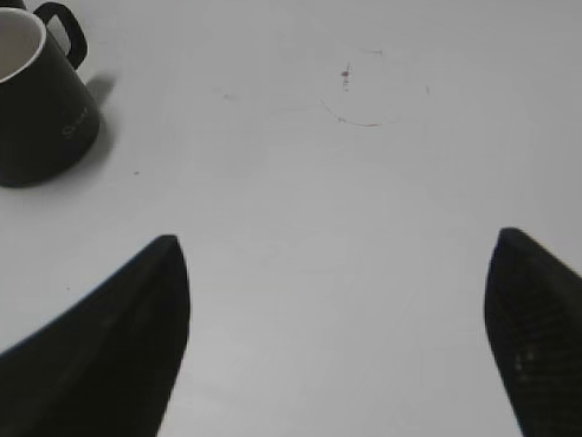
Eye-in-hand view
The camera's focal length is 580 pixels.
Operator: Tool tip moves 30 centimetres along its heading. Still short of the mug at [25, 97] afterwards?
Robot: nope
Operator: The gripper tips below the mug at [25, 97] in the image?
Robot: yep
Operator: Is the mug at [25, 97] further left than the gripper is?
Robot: yep
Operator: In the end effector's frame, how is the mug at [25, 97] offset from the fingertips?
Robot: left 18.4 centimetres / down 3.9 centimetres / forward 23.9 centimetres
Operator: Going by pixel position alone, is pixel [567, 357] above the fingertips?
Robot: nope
